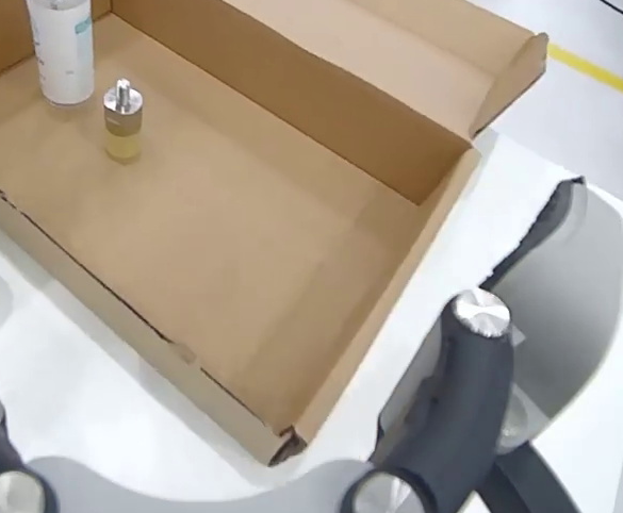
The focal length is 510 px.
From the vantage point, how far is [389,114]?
0.344 meters

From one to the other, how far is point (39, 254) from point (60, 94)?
13.2 cm

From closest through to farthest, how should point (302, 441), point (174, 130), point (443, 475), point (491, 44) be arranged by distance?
1. point (443, 475)
2. point (302, 441)
3. point (174, 130)
4. point (491, 44)

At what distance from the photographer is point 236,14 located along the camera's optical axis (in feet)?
1.134

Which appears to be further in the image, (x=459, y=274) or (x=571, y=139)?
(x=571, y=139)

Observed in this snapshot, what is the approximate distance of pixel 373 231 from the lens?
1.181ft

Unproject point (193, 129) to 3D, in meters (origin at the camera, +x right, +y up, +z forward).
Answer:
(-0.089, 0.093, 0.361)

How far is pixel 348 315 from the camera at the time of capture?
0.325 meters

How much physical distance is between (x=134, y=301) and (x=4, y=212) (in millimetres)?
88

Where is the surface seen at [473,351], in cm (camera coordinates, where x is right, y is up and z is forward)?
(2.4, -1.4, 8.5)

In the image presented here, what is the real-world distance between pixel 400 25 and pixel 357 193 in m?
0.233

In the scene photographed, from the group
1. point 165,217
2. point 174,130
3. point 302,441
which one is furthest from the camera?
point 174,130

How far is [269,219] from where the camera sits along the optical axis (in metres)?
0.342

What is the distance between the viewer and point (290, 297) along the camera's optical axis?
0.319 meters

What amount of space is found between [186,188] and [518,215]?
0.252 metres

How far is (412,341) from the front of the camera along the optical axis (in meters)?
0.335

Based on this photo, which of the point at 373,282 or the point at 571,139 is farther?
the point at 571,139

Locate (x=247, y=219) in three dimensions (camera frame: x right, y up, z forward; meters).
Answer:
(-0.045, 0.024, 0.337)

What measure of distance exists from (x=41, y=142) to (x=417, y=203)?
0.270 meters

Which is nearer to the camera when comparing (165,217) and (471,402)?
(471,402)

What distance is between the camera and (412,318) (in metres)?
0.343

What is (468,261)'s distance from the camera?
37.7cm
